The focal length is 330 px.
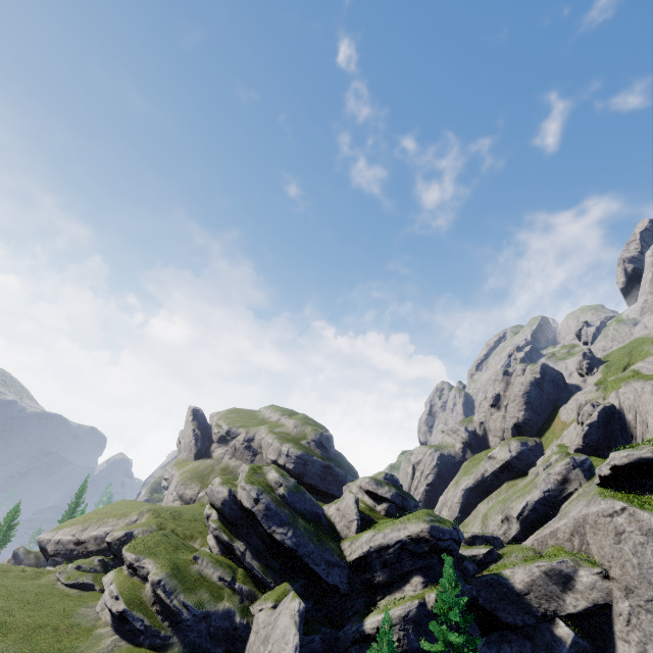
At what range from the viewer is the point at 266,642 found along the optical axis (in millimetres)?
26016

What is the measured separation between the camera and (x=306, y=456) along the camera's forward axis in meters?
59.9

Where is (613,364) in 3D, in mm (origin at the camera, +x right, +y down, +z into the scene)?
(67846, 9038, 77125)

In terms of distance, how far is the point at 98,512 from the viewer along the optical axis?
1847 inches

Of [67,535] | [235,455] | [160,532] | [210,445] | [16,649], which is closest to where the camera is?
[16,649]

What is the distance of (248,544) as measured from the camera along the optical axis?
35062 millimetres

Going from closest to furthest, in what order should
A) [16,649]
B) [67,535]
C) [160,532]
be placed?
[16,649] < [160,532] < [67,535]

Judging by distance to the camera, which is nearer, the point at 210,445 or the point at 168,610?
the point at 168,610

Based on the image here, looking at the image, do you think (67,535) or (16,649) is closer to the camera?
(16,649)

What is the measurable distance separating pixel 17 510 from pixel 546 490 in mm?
94958

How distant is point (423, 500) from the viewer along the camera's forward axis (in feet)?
223

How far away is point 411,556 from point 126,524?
36396 mm

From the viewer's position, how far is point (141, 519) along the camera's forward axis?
143 feet

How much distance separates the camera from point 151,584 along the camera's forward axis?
29.6 meters

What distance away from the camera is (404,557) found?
3141 centimetres

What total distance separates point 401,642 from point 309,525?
12.2 metres

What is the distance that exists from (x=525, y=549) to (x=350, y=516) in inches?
756

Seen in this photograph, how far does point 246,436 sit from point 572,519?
2148 inches

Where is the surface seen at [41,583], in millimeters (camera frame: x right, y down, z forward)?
(-29369, 26427, 33625)

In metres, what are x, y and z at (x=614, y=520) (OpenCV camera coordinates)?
(26.25, 17.70, 29.73)

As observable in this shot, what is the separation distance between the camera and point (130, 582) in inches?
1191

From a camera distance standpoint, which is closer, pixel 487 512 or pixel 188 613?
pixel 188 613

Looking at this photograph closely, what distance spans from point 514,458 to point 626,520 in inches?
1450
